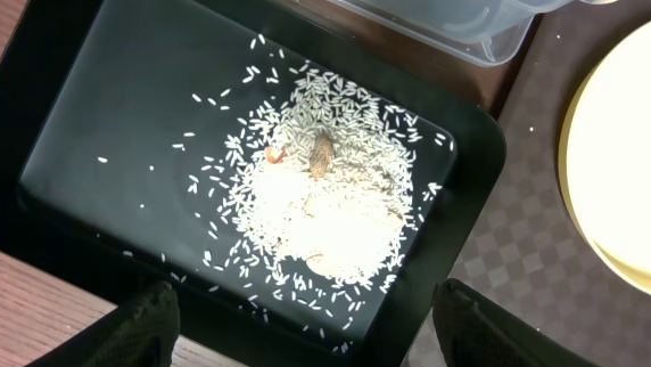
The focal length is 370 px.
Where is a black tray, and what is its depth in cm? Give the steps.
Position in the image: (56, 243)
Endpoints: (175, 271), (297, 18)
Size in the image = √((297 − 175)² + (271 − 18)²) = 281 px
Physical size ≈ 17.4 cm
Depth = focal length × physical size / size in the image = 370 × 17.4 / 281 = 22.9 cm
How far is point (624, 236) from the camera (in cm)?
24.8
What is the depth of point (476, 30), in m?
0.233
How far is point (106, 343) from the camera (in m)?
0.066
